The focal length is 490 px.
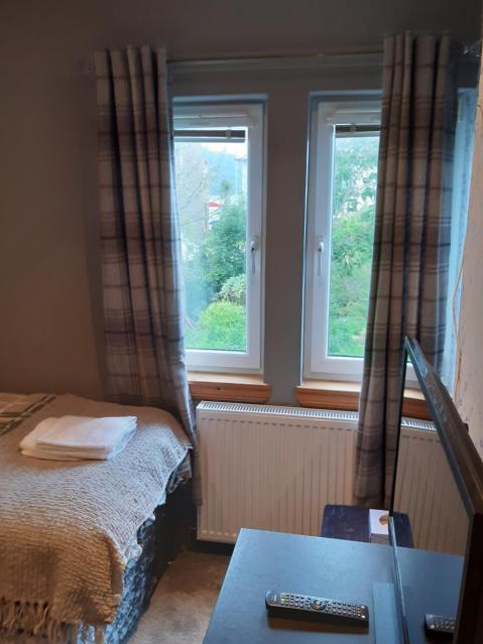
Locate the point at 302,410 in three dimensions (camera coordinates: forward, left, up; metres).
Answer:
(2.04, -0.25, -0.37)

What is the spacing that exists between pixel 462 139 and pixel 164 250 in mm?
1201

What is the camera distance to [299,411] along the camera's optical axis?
2.03 meters

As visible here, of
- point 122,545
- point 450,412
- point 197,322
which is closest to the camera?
point 450,412

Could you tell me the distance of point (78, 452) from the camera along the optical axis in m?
1.71

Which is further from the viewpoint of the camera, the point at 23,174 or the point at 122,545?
the point at 23,174

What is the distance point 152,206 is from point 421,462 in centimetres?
142

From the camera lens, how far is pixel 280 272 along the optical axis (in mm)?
2014

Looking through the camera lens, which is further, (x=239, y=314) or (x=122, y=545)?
(x=239, y=314)

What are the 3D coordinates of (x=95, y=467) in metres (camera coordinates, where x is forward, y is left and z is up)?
(1.66, 0.49, -0.49)

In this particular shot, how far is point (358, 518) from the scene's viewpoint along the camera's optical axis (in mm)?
1797

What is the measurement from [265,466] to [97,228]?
4.08ft

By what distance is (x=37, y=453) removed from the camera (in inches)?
67.9

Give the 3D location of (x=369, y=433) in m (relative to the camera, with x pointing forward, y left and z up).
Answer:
(1.88, -0.49, -0.42)

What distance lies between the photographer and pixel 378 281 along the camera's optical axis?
5.87 ft

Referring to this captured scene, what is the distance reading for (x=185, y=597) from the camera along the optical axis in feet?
6.63

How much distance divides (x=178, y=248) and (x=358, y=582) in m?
1.31

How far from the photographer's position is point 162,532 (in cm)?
206

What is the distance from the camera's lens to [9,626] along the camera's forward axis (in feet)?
4.58

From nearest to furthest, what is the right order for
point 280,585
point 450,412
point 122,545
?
point 450,412 < point 280,585 < point 122,545

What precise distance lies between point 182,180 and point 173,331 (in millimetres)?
669

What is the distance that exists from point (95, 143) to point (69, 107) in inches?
7.4
